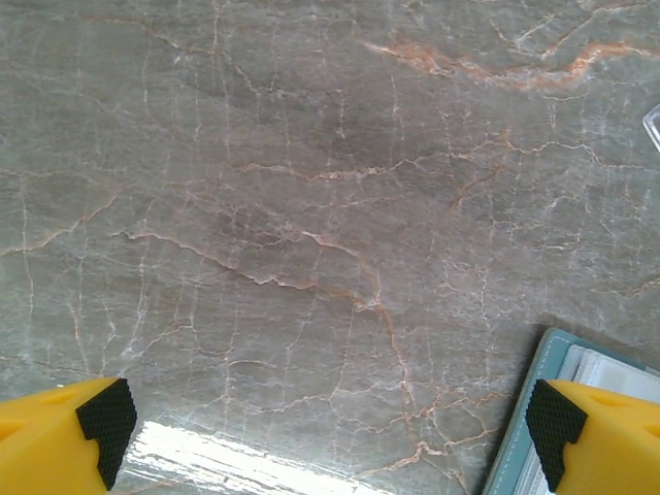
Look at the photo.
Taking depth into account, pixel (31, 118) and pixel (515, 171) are 19 centimetres apart.
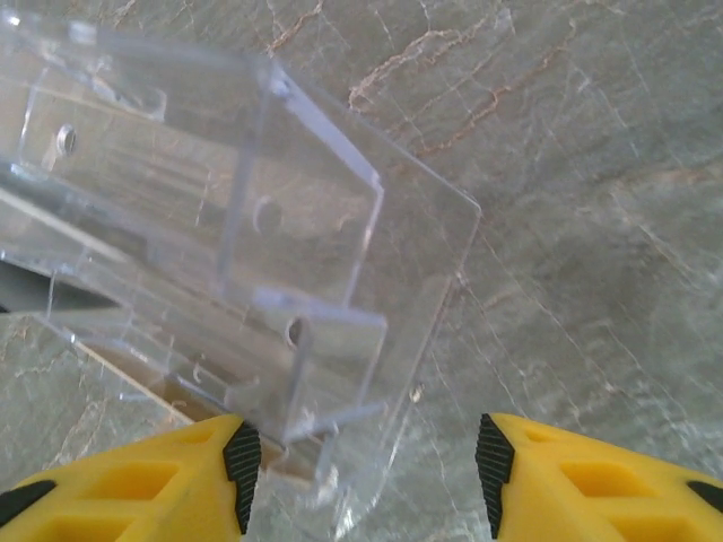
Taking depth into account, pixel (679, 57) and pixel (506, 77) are 4 centimetres apart.
